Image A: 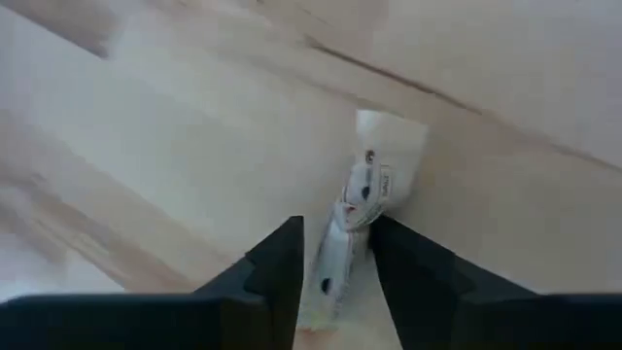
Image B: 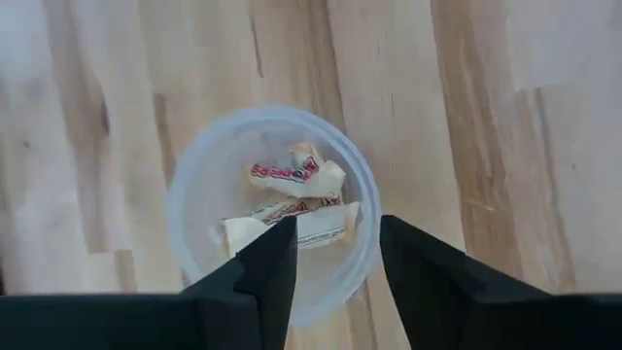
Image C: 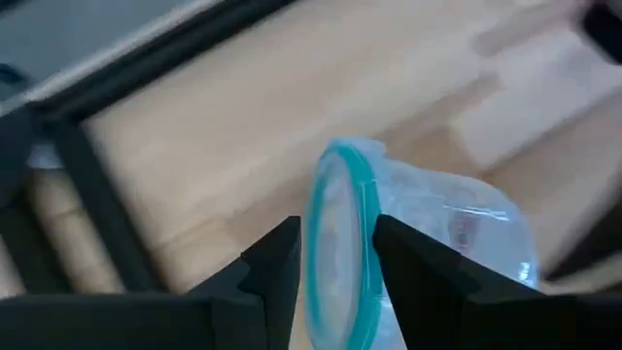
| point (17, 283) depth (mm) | 214 |
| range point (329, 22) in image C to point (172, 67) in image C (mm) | 121 |
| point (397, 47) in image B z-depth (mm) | 238 |
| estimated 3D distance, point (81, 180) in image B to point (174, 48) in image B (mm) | 151 |
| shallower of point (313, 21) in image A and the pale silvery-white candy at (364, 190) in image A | pale silvery-white candy at (364, 190) in image A |
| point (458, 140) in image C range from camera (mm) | 226 |
